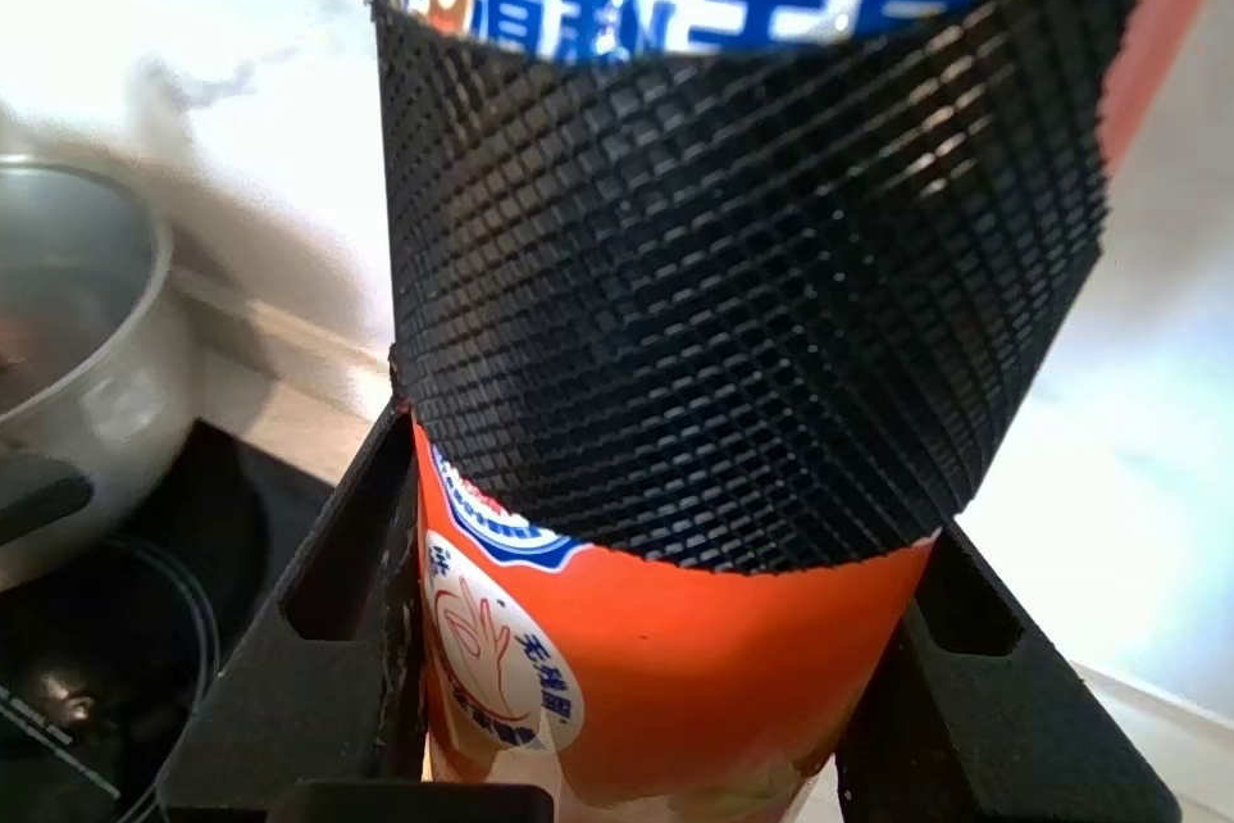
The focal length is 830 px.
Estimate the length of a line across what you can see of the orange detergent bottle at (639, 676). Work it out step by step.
Actual size ~ 4.6 cm
Endpoints: (428, 628), (844, 723)
Apparent size = sqrt((844 - 428)**2 + (723 - 628)**2) = 427 px
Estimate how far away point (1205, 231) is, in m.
0.27
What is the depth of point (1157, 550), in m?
0.34
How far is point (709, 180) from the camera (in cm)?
5.2
